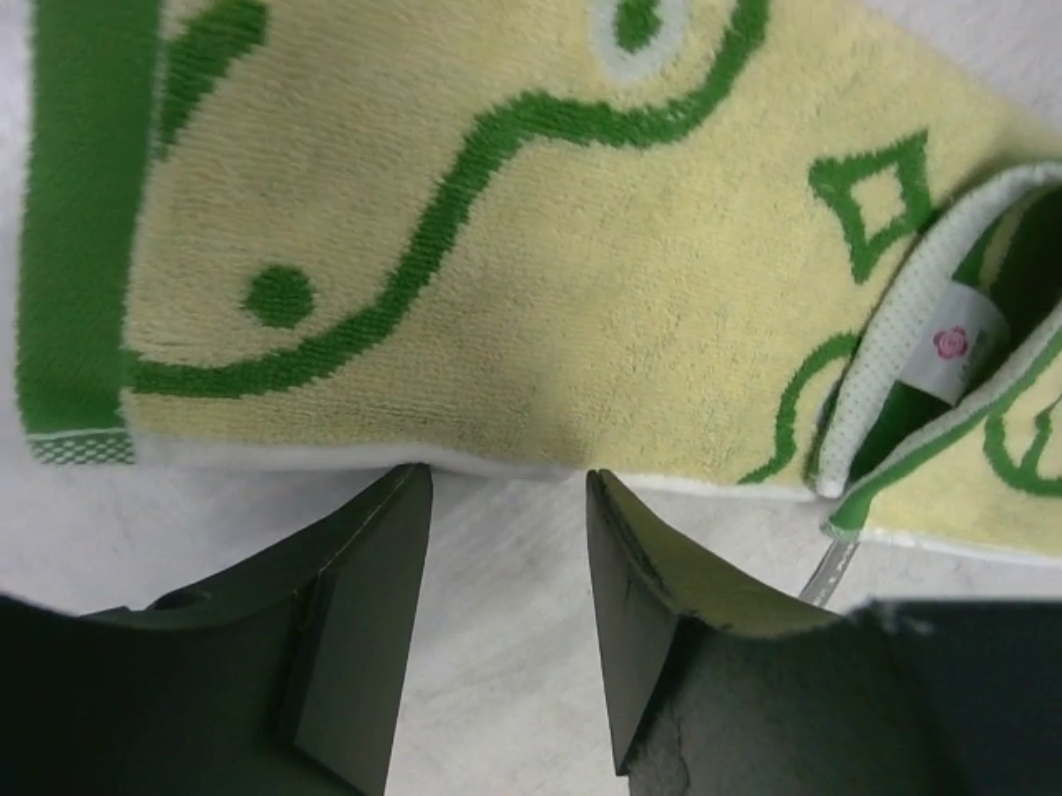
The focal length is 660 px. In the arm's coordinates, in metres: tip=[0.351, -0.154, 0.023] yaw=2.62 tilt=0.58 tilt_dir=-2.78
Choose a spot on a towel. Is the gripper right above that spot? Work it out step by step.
Towel: at (485, 236)
Where the gripper would land: (496, 467)
Gap right in the picture ≈ -0.001 m
Gap up in the picture ≈ 0.055 m
Picture right, in the arm's axes = (cos(yaw), sin(yaw)) = (cos(2.62), sin(2.62)) = (-0.867, 0.498)
Picture up, in the arm's axes = (-sin(yaw), cos(yaw)) = (-0.498, -0.867)
Move = gap right × picture right + gap up × picture up = -0.001 × (-0.867, 0.498) + 0.055 × (-0.498, -0.867) = (-0.027, -0.048) m
New position = tip + move = (0.351, -0.154) + (-0.027, -0.048) = (0.324, -0.202) m
Length of the move = √((-0.027)² + (-0.048)²) = 0.055 m
Lined up (within 0.02 m)? 0.055 ≥ 0.02, so no
